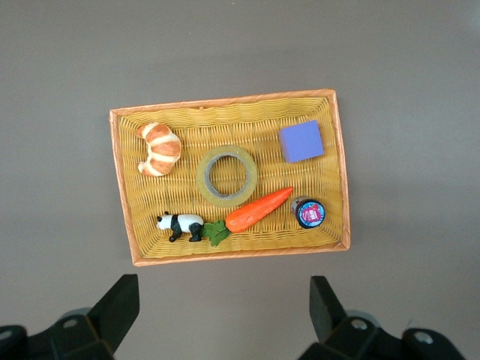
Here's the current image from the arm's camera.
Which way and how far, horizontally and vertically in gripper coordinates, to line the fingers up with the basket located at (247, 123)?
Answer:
0.8 inches to the right, 5.6 inches up
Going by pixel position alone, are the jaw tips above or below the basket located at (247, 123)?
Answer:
below
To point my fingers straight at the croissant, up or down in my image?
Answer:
up
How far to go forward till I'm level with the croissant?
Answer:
14.3 inches
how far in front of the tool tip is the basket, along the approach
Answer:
16.1 inches
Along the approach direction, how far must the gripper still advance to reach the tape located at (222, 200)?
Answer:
14.2 inches
